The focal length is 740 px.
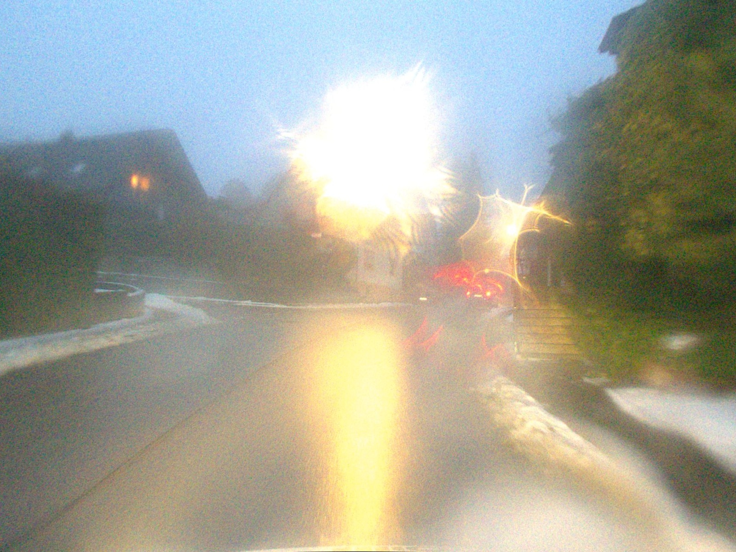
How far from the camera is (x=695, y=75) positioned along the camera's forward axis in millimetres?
9453

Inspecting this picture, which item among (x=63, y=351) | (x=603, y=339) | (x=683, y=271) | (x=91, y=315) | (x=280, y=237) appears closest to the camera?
(x=683, y=271)

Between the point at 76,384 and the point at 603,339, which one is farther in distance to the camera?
the point at 603,339

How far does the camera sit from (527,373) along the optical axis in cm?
1212

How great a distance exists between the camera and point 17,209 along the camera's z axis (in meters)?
14.0

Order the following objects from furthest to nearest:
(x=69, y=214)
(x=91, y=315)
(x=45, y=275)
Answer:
(x=91, y=315), (x=69, y=214), (x=45, y=275)

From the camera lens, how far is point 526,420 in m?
7.83

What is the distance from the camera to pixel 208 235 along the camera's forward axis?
36027 millimetres

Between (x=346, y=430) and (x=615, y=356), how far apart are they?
17.9 ft

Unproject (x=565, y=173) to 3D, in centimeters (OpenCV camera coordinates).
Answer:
(329, -162, 1243)

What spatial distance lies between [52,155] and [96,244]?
6.98 ft

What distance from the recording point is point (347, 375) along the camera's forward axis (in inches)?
468

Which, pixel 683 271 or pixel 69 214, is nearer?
pixel 683 271

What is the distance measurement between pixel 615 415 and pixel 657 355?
1.51 meters

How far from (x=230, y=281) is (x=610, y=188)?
28.5 meters

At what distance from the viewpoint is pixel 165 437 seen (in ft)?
22.7

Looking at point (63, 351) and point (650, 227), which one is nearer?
point (650, 227)

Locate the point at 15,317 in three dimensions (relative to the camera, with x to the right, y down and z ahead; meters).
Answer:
(-6.79, 0.76, 14.17)

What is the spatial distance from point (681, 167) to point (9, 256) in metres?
11.4

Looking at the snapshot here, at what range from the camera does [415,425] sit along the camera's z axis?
7.95 m

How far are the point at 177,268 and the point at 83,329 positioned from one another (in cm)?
2009

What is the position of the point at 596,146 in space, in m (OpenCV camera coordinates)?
(3.20, -1.73, 10.46)

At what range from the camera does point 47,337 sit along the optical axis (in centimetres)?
1508
